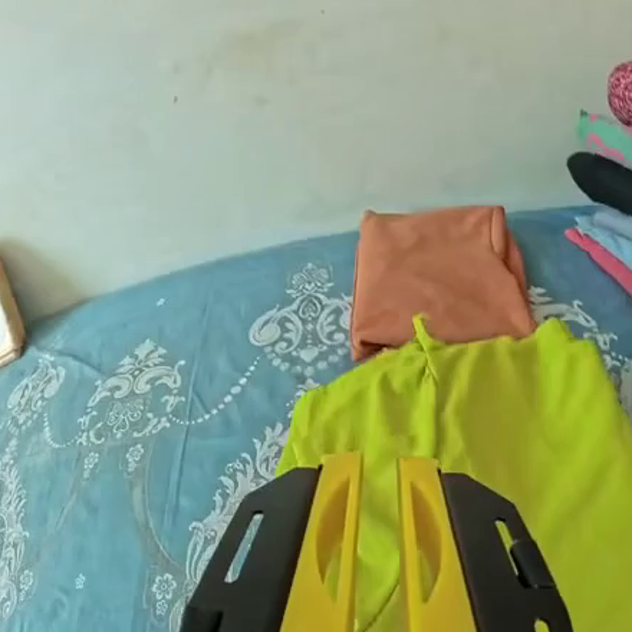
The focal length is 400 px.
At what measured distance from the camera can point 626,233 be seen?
0.678 metres

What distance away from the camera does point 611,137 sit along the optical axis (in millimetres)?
617

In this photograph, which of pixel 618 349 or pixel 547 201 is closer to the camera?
pixel 618 349

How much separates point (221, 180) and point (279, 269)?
0.286 meters

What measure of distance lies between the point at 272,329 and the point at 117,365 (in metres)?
0.401

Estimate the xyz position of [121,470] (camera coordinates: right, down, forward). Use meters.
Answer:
(-0.370, 0.253, 0.676)

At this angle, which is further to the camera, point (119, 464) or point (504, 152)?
point (504, 152)

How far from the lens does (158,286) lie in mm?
1157

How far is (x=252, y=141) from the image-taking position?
3.282 ft

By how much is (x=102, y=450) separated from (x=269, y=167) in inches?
29.54

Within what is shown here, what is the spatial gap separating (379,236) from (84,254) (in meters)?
0.892

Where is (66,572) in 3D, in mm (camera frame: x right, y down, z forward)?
(-460, 387, 541)

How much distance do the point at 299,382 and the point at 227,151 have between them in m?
0.643

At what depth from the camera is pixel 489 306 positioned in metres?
0.670

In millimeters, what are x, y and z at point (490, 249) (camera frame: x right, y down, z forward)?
(337, -151, 782)

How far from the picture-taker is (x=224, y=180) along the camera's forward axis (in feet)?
3.485

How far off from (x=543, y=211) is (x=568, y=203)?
88 mm

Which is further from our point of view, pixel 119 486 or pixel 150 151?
pixel 150 151

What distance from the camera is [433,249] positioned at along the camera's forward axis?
2.652ft

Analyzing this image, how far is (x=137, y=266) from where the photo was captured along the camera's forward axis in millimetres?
1218

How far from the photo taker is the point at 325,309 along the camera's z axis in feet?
2.833
